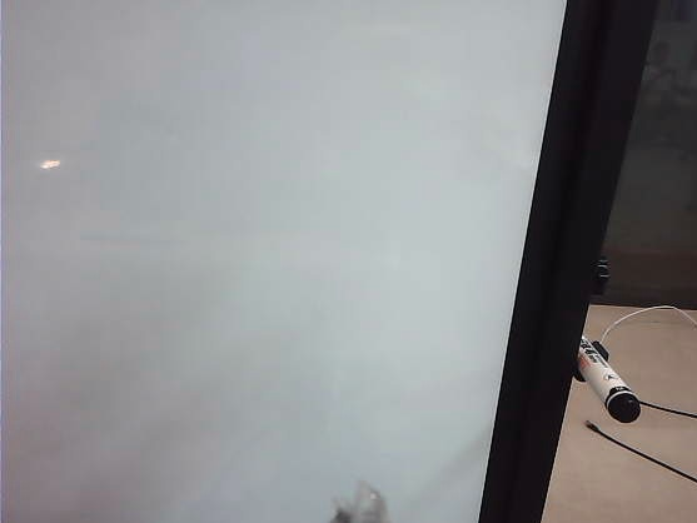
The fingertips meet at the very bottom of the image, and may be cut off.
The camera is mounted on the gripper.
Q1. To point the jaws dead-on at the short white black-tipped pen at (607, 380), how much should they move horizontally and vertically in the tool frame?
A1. right by 10.7 cm, then down by 10.6 cm

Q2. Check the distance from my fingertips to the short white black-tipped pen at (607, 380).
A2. ~22.4 cm

